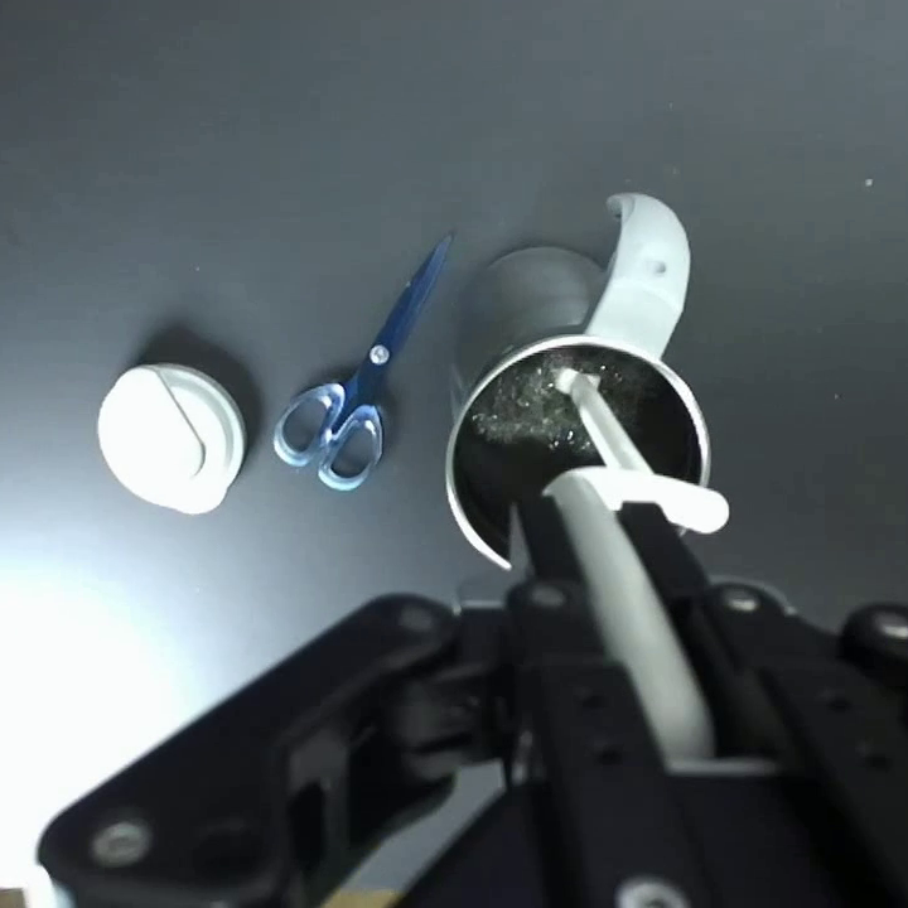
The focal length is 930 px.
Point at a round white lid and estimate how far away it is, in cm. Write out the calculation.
Pixel: (172, 418)
Edges: (100, 411), (241, 458)
Apparent size = sqrt((241 - 100)**2 + (458 - 411)**2) = 149 px
Actual size ~ 8.7 cm
Depth = focal length * actual size / apparent size = 930 * 8.7 / 149 = 54.3 cm
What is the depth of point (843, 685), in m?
0.101
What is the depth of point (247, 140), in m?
0.493
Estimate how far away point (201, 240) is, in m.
0.515
